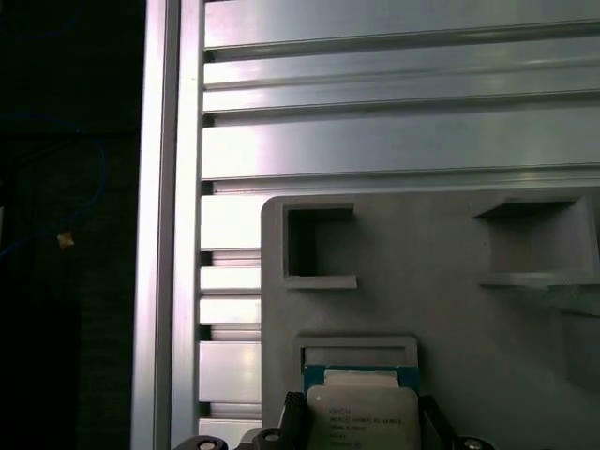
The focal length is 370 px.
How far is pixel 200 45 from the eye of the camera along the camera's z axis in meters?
0.217

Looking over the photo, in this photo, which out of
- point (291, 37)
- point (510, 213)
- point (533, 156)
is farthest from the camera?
point (291, 37)

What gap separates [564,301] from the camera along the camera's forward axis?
0.576 feet

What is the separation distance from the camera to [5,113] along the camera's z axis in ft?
3.820

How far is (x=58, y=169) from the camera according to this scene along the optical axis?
1122 millimetres

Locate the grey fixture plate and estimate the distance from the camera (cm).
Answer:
[525,310], 17.7 cm

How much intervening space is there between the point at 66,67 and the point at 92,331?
2.732ft

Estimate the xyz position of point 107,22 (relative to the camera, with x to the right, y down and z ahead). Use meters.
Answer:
(-0.621, -0.667, 1.177)

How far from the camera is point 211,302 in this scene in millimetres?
199

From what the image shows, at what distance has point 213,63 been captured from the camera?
0.716 feet

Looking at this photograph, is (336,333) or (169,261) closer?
(336,333)

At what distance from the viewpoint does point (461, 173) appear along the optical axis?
7.68 inches

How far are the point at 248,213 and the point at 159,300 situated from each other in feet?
0.222

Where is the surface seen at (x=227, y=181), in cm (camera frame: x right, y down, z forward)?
(-4.1, -2.7, 20.8)

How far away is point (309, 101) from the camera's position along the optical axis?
20.7cm

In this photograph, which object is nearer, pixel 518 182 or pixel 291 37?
pixel 518 182

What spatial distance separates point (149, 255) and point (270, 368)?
0.294ft

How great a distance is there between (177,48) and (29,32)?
1383mm
